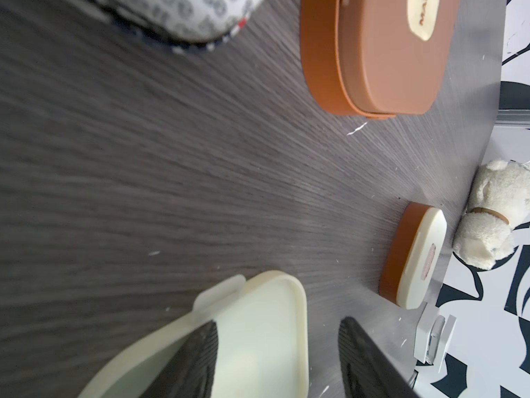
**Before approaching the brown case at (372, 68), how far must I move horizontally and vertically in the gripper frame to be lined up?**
right by 0.038 m; up by 0.090 m

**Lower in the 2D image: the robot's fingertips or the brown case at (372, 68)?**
the robot's fingertips

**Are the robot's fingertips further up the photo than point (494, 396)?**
yes

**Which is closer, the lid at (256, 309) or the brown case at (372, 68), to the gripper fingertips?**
lid

